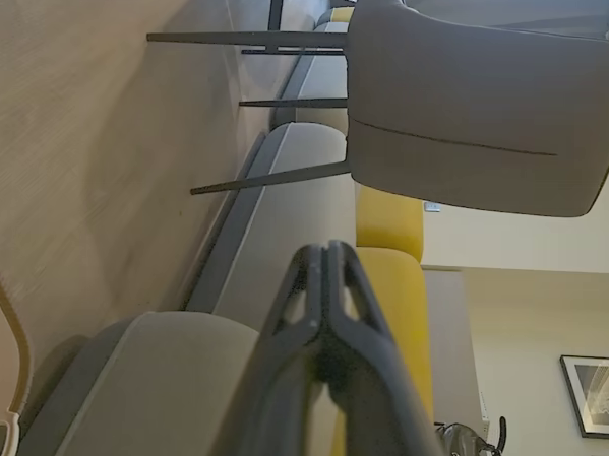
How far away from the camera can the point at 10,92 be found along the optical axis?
0.667 meters

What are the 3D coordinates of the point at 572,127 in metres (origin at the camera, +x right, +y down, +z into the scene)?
(0.501, -0.188, 0.886)

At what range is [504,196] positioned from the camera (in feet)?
3.418

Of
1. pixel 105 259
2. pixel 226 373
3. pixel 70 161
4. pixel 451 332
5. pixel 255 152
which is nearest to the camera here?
pixel 226 373

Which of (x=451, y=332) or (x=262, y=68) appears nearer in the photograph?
(x=262, y=68)

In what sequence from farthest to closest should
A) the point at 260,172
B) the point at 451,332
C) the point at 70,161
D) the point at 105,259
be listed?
the point at 451,332 → the point at 260,172 → the point at 105,259 → the point at 70,161

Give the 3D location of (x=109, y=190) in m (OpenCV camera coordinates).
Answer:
(-0.349, -0.069, 0.908)

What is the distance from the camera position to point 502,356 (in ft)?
8.763

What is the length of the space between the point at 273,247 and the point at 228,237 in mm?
132

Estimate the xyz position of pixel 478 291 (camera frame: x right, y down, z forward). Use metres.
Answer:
(1.003, 0.369, 2.850)

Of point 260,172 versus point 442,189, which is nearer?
point 442,189

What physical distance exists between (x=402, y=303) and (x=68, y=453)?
165.8 centimetres

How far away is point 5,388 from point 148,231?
0.584 meters

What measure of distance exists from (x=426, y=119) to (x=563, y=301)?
2.277 metres

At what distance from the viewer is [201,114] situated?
1.301 m

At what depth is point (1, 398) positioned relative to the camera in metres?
0.492

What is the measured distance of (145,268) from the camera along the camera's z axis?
105.7 centimetres

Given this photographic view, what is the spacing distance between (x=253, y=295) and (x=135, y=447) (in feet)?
1.871

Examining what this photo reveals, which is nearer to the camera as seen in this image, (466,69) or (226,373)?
(226,373)

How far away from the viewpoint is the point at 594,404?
243.3cm

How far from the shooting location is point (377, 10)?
98.8 cm

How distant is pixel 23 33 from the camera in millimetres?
680

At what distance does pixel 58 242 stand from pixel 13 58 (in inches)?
10.80
